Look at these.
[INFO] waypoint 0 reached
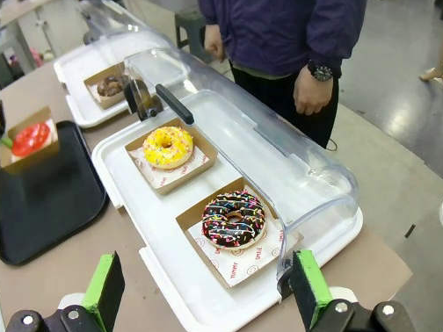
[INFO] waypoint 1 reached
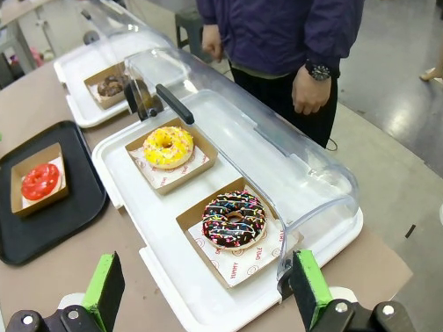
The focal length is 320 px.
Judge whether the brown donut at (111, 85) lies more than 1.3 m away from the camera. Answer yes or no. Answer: No
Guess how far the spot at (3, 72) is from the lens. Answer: 2.294 m
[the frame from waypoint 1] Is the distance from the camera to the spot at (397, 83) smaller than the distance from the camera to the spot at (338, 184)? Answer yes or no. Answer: No
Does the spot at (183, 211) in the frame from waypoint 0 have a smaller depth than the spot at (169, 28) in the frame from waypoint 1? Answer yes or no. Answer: Yes
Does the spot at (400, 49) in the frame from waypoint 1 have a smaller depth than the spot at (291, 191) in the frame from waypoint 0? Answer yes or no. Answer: No
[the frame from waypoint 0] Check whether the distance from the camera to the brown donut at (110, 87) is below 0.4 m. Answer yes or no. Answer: No
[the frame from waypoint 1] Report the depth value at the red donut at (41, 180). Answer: 0.569 m
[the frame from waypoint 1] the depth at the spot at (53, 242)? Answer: 0.501 m
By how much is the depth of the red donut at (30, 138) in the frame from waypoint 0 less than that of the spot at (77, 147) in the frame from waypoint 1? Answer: 0.121 m
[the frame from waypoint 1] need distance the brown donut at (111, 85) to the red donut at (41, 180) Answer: 0.318 m
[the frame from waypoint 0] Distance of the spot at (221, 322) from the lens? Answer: 0.382 m
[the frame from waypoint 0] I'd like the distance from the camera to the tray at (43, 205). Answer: 0.570 m
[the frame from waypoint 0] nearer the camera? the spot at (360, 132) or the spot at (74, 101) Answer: The spot at (74, 101)
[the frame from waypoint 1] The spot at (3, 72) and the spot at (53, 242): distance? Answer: 2.627 m
